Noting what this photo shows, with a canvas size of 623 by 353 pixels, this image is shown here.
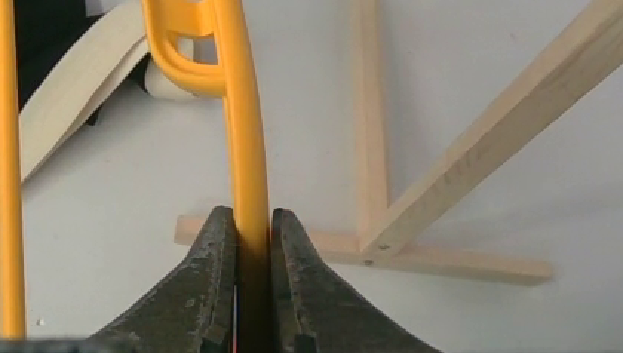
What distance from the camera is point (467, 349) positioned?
1.506ft

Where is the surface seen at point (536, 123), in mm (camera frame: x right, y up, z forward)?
(98, 23, 288)

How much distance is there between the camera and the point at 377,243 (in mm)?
430

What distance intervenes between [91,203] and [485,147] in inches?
10.32

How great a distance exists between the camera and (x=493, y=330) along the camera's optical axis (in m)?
0.471

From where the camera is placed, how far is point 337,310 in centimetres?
8.9

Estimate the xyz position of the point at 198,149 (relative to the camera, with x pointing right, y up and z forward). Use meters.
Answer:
(-0.084, 0.020, 0.466)

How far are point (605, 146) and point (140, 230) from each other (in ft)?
1.343

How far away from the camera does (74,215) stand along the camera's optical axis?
0.420 meters

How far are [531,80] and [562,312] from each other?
28.3 centimetres

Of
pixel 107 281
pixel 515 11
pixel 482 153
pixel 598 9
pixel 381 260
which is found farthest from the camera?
pixel 515 11

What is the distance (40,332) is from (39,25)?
0.206 meters

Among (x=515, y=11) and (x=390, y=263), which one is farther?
(x=515, y=11)

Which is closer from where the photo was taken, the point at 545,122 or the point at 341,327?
the point at 341,327

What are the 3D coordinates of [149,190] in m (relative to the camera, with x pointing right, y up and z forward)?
(-0.115, -0.010, 0.442)

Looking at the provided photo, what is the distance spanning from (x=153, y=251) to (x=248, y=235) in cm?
32.0

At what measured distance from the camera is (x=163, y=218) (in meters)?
0.437

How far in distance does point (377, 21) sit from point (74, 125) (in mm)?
256

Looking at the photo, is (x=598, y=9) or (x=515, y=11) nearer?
(x=598, y=9)

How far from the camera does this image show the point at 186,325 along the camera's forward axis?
0.082 meters

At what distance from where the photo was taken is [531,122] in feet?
0.942

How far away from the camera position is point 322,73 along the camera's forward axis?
0.528 meters

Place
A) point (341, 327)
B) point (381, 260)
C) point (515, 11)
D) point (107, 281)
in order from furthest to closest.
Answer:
point (515, 11)
point (381, 260)
point (107, 281)
point (341, 327)
